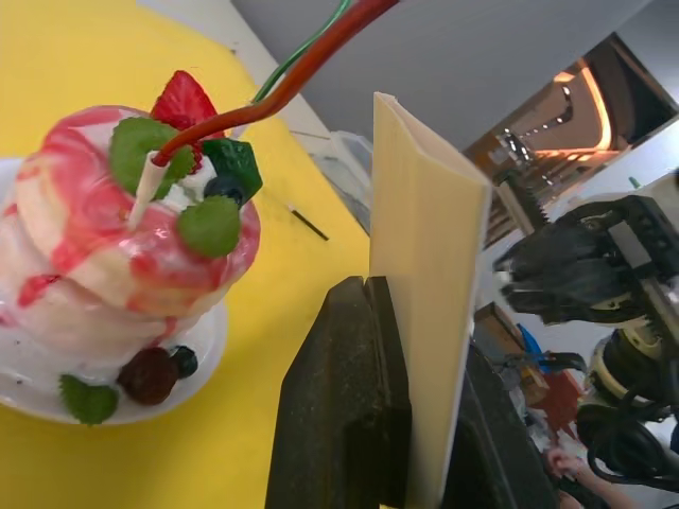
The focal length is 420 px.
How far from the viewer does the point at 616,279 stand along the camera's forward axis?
170mm

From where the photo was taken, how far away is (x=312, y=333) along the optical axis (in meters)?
0.071

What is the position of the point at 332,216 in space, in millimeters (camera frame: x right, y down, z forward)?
(-7, -46, 445)

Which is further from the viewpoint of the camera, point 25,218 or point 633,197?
point 633,197

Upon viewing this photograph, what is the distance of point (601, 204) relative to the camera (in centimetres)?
17.8

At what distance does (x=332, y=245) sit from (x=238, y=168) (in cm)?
24.8

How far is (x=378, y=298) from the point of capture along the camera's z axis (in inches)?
2.99

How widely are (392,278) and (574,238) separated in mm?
128

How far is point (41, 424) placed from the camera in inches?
5.74

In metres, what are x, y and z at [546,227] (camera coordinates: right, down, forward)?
(0.087, -0.014, 0.176)

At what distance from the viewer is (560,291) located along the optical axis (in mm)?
158

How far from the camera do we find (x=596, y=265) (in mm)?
167

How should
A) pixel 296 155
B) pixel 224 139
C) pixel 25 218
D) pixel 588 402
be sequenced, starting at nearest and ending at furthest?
pixel 25 218 < pixel 224 139 < pixel 588 402 < pixel 296 155

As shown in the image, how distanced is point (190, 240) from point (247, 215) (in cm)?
4.2

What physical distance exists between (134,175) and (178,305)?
0.048 meters

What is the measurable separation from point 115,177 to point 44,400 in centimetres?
7.8

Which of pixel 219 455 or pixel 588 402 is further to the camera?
pixel 588 402

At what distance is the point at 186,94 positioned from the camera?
0.159 meters

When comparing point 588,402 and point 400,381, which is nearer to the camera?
point 400,381

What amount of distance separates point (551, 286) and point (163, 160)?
13.9cm

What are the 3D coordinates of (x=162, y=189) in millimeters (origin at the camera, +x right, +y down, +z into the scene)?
(-56, -23, 133)

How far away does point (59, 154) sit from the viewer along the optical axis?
125 mm

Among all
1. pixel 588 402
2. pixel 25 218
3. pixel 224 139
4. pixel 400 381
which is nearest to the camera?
pixel 400 381
